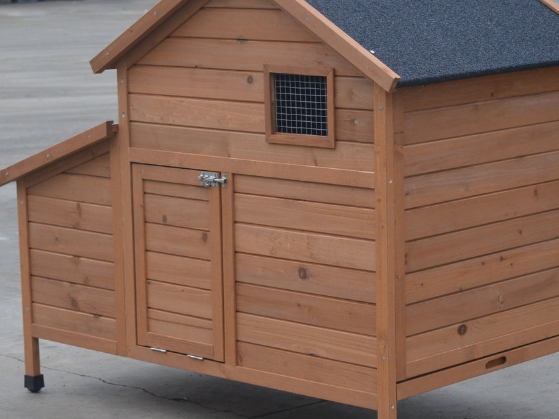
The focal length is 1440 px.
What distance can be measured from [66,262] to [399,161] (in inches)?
69.0

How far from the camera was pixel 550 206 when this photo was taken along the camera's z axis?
216 inches

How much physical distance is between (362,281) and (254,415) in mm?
1012

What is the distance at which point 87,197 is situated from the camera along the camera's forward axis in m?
5.89

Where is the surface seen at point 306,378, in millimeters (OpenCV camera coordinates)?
(97, 610, 5189)

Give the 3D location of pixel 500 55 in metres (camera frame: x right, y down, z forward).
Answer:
(0.79, -0.55, 5.11)

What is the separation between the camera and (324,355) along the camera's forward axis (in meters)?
5.12

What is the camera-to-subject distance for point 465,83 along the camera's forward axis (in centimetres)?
510

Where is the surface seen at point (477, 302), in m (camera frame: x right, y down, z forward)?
(0.72, 0.34, 5.24)

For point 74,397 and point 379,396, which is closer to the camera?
point 379,396

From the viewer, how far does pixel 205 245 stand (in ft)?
17.9

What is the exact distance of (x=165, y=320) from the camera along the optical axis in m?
5.63

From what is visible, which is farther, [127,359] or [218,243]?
[127,359]

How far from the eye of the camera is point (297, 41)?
5043 millimetres

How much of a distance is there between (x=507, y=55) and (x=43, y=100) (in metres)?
9.87

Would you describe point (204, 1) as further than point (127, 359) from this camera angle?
No

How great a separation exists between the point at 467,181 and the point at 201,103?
105cm

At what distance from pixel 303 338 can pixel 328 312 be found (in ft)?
0.53

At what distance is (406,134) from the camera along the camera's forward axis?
491 centimetres

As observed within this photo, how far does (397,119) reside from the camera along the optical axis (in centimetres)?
486

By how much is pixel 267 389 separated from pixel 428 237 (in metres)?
1.39
